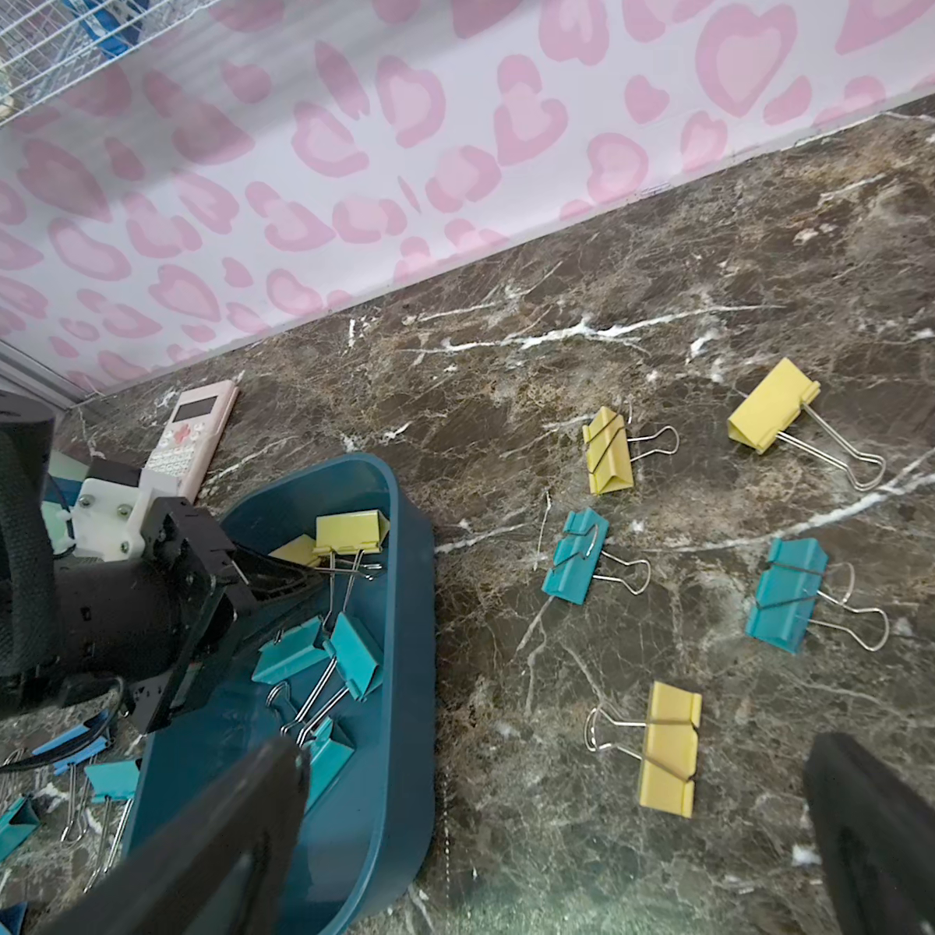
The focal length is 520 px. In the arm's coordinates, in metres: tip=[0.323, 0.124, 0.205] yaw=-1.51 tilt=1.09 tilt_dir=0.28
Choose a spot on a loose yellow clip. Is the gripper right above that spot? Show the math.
Loose yellow clip: at (671, 749)
Where the gripper would land: (705, 817)
Offset right in the picture ≈ -0.009 m
Offset up in the picture ≈ 0.026 m
Picture right, in the arm's axes = (cos(yaw), sin(yaw)) = (cos(-1.51), sin(-1.51)) = (0.061, -0.998)
Picture up, in the arm's axes = (-sin(yaw), cos(yaw)) = (0.998, 0.061)
Move = offset right * picture right + offset up * picture up = -0.009 * (0.061, -0.998) + 0.026 * (0.998, 0.061) = (0.025, 0.011) m
Target = tip + move = (0.323, 0.124) + (0.025, 0.011) = (0.348, 0.135) m
Distance to move = sqrt(0.025^2 + 0.011^2) = 0.027 m
Lined up (within 0.02 m)? 0.027 >= 0.02, so no
